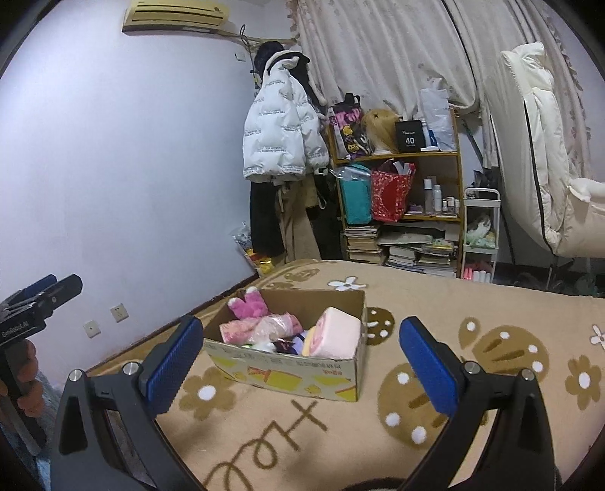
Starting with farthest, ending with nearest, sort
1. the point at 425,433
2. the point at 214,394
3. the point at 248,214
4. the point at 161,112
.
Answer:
the point at 248,214 → the point at 161,112 → the point at 214,394 → the point at 425,433

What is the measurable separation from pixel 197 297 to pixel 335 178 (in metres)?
1.088

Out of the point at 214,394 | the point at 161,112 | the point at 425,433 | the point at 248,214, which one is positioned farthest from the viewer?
the point at 248,214

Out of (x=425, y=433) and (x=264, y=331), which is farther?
(x=264, y=331)

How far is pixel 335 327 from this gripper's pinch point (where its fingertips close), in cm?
17.8

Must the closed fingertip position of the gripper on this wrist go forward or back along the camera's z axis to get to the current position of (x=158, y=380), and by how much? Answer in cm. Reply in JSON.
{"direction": "back", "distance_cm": 6.8}

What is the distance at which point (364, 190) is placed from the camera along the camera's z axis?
1.146 metres

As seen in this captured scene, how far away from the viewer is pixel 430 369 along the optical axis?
7.3 cm

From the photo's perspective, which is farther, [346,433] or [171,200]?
[171,200]

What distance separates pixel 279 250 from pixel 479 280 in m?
1.170

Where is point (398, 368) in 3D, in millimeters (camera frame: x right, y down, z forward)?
(159, 193, 324)

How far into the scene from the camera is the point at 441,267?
3.677 feet

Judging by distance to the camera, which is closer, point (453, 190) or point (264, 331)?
point (264, 331)

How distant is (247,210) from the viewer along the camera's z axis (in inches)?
59.53

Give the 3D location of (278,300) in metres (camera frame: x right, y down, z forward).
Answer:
(-0.044, 0.091, 0.424)

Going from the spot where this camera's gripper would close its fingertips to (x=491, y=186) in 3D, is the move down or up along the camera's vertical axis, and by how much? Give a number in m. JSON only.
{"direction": "up", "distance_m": 0.333}

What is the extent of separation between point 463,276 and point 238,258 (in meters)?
1.376

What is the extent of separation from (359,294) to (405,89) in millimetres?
1208

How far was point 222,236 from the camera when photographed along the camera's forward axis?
140.6 cm

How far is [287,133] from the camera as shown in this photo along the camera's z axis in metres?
1.017

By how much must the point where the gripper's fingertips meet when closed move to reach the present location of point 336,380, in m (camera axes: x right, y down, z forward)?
(0.045, 0.134, 0.142)

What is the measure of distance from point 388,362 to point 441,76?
1318 millimetres

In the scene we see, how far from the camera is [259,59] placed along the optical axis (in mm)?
1169

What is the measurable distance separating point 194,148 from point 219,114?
31.5 centimetres

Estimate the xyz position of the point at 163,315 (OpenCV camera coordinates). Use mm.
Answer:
(-811, 380, 1156)

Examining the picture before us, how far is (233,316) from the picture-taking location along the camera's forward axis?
1.379 ft

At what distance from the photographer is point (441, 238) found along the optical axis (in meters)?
1.111
